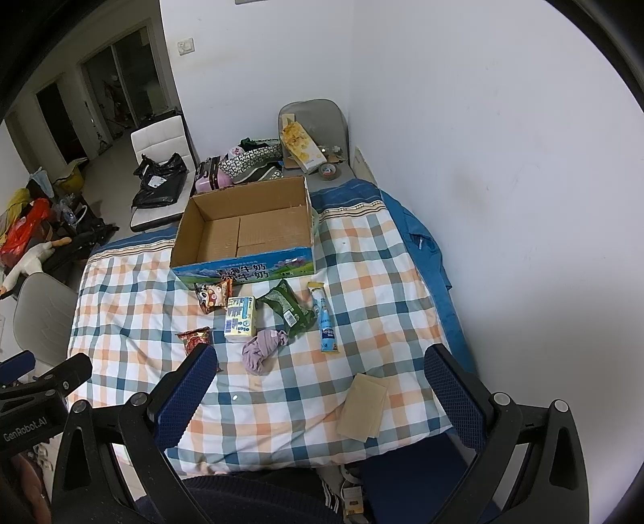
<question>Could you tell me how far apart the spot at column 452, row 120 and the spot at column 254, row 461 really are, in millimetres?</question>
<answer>856mm</answer>
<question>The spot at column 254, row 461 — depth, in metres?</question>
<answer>0.38m</answer>
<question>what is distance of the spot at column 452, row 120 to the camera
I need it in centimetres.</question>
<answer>44cm</answer>
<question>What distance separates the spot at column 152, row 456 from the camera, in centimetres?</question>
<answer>4cm</answer>
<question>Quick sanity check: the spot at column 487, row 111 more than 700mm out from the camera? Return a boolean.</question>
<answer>False</answer>
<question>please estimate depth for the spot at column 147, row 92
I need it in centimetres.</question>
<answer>262cm</answer>
